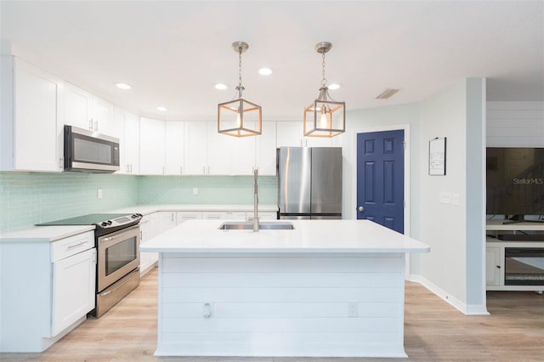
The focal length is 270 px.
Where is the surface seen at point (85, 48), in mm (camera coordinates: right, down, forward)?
(-1500, -1062, 2188)

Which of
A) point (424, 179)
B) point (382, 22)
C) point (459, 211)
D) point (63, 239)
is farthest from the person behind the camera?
point (424, 179)

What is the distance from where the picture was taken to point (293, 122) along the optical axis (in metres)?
4.35

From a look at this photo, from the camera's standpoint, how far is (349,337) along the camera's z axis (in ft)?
6.83

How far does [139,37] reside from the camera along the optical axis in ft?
6.60

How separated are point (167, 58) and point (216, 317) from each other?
7.13 ft

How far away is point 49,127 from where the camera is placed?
245cm

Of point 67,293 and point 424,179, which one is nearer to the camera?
point 67,293

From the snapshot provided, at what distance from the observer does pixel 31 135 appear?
2.28 metres

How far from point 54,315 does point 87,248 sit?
0.58 meters

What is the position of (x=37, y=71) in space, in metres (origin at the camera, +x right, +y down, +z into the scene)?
(-2.01, -0.94, 2.33)

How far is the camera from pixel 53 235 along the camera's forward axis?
2.15m

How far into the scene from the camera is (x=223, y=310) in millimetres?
2074

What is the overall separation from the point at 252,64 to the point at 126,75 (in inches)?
51.9

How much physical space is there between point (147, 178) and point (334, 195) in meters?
3.15

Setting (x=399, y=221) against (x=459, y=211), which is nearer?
(x=459, y=211)

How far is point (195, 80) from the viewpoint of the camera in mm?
2863

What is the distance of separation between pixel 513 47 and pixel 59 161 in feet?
13.2

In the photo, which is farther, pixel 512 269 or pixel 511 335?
pixel 512 269

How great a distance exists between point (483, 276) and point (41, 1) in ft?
14.0

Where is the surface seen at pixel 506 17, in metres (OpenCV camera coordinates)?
(1.52, -1.06, 1.77)

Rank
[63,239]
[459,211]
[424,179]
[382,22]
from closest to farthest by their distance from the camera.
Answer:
[382,22] < [63,239] < [459,211] < [424,179]

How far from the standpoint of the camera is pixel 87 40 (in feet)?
6.75
